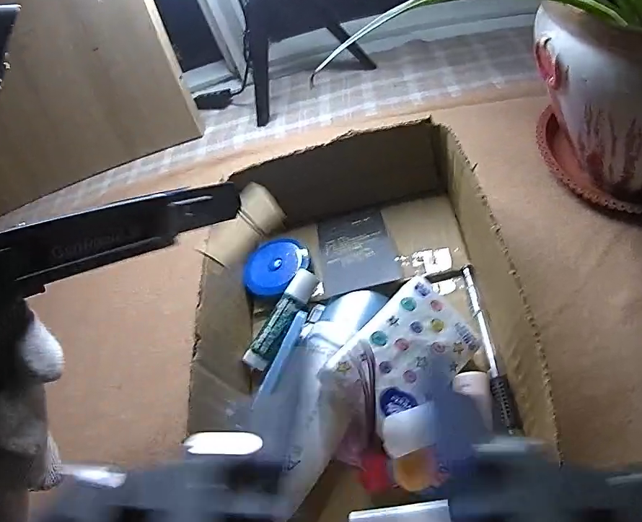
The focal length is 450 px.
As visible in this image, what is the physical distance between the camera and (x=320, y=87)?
0.481m

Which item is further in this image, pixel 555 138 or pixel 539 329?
pixel 555 138

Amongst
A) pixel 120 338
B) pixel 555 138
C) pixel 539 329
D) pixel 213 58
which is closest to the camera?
pixel 539 329

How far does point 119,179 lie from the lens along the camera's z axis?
0.504 metres

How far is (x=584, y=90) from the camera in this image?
20.1 cm

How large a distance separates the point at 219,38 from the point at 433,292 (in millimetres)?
447

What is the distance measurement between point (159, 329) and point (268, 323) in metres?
0.112

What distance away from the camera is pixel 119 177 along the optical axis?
1.670ft

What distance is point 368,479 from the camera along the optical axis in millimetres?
198

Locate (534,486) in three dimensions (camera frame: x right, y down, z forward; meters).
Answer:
(0.040, 0.045, 0.072)

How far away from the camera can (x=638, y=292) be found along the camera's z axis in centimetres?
22.1

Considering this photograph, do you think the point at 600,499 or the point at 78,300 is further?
the point at 78,300

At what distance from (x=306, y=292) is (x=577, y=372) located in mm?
167

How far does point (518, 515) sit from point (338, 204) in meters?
0.277

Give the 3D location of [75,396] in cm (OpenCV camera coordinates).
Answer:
(-20.5, 11.2, 31.7)

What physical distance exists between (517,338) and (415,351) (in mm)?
49

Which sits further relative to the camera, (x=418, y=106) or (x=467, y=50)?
(x=467, y=50)

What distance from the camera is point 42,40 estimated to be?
1.347 ft

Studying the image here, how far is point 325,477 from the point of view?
0.716 feet

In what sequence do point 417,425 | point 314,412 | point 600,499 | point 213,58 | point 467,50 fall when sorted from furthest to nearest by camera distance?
point 213,58 > point 467,50 > point 314,412 > point 417,425 > point 600,499

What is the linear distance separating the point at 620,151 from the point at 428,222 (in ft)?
0.453

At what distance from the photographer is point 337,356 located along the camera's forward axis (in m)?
0.205

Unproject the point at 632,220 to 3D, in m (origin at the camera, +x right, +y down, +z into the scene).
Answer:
(0.211, -0.026, 0.249)
